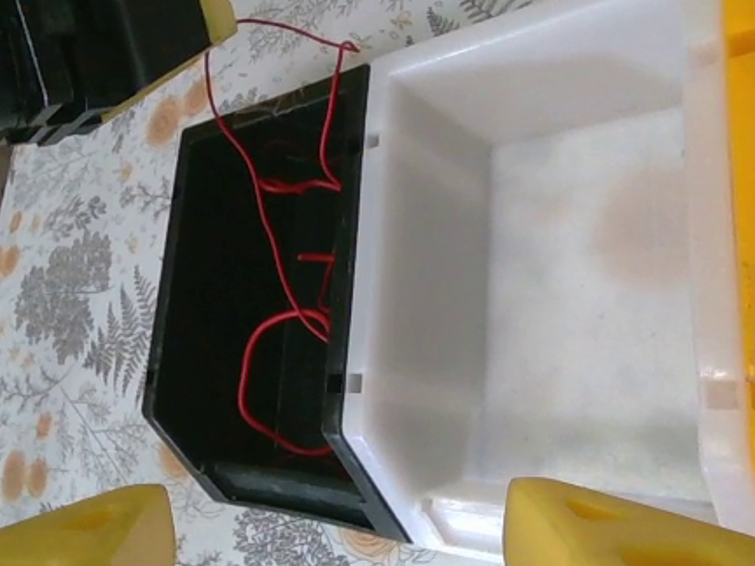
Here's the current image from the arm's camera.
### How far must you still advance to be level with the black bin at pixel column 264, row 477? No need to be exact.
16 centimetres

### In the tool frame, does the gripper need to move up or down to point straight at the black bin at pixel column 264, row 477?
down

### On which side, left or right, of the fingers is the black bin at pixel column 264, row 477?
left

